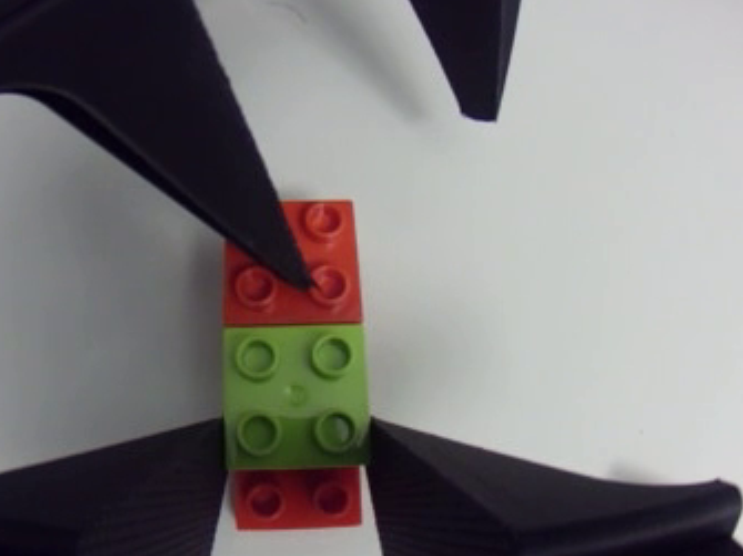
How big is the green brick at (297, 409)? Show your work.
Real size ≈ 3.0 cm
Edge pixels: (297, 326), (297, 468)
Apparent size = 468 - 326 = 142 px
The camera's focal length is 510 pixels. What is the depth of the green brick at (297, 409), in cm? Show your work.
Distance from the camera = focal length * real size / apparent size = 510 * 3.0 / 142 = 10.8 cm
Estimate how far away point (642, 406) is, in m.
0.135
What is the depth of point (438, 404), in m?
0.134
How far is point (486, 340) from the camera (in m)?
0.141
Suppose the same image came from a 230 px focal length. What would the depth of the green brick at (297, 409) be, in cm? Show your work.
Distance from the camera = focal length * real size / apparent size = 230 * 3.0 / 142 = 4.9 cm
